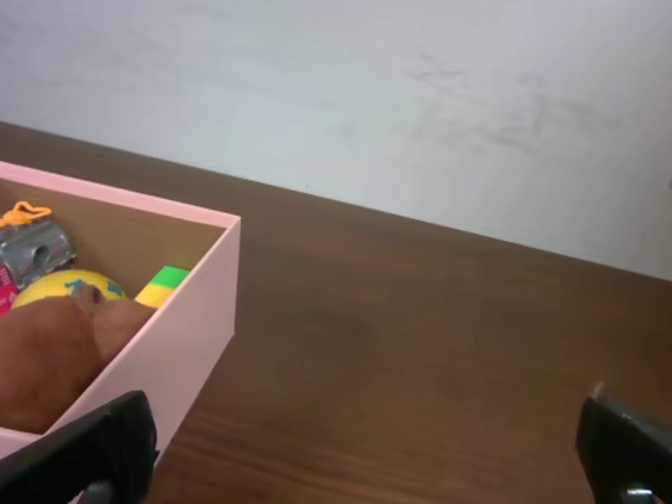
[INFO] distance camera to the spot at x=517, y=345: 41 cm
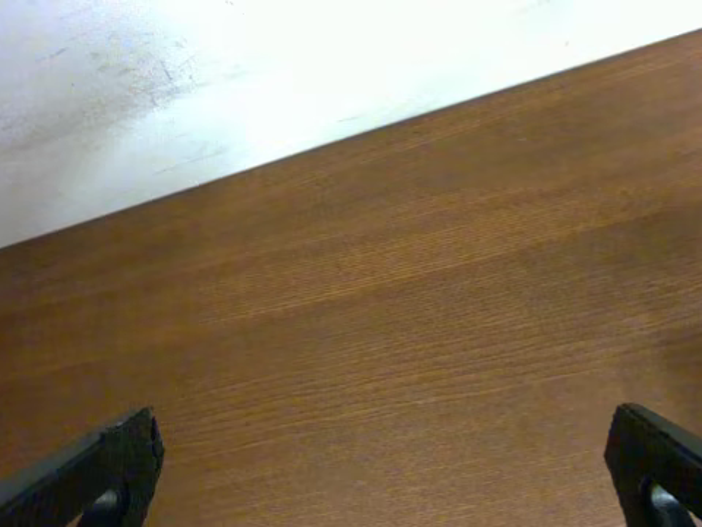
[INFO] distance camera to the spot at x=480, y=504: 34 cm
